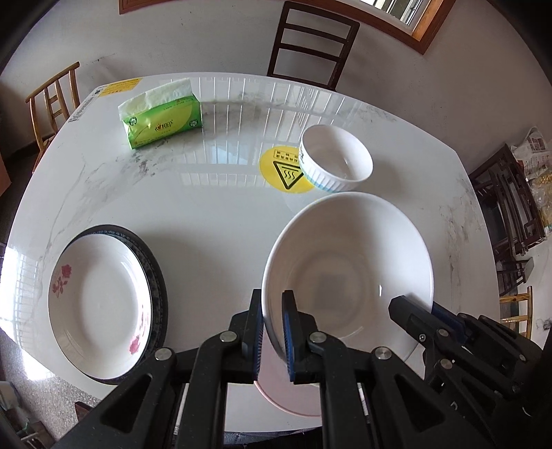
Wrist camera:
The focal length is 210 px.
The camera is separated from pixel (159, 168) by 0.28 m.
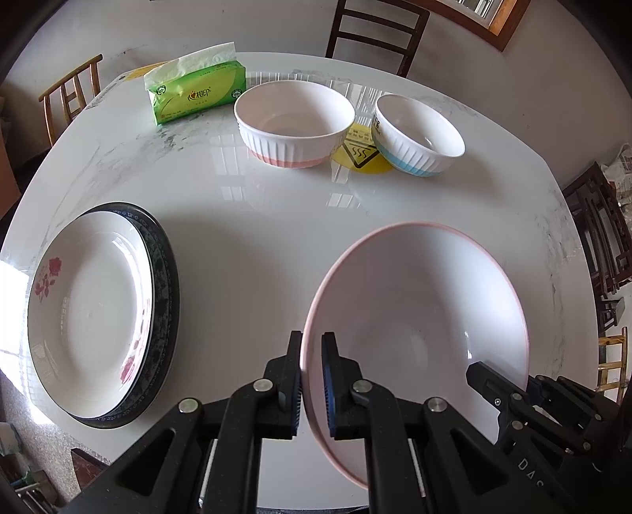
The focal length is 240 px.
The camera is separated from pixel (360, 173) by 0.25 m.
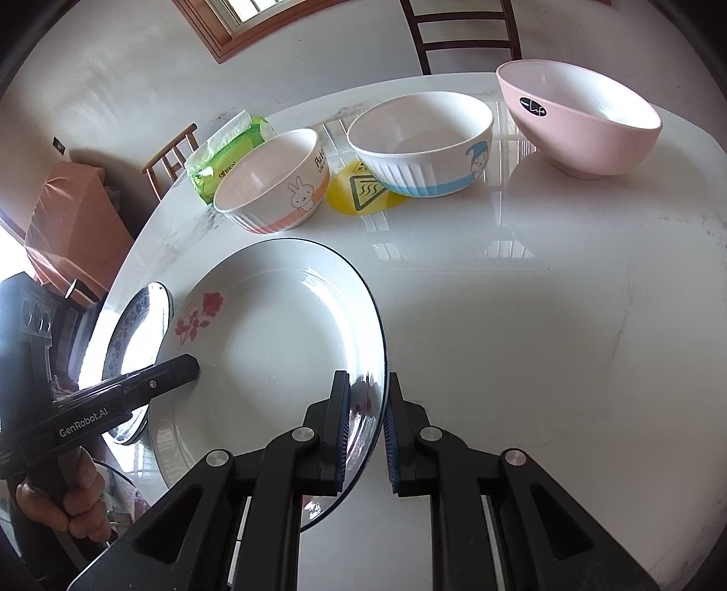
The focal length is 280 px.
The camera is separated from pixel (450, 436) by 0.08 m.
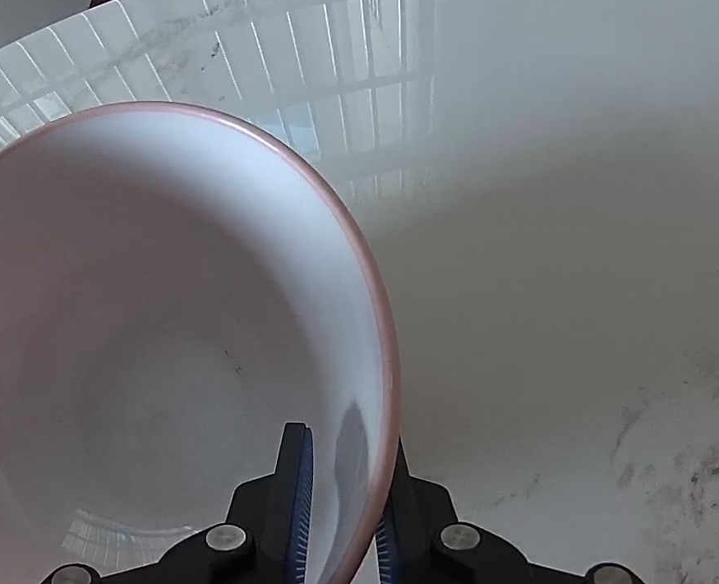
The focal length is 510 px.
The camera is separated from pixel (554, 560) by 0.15 m.
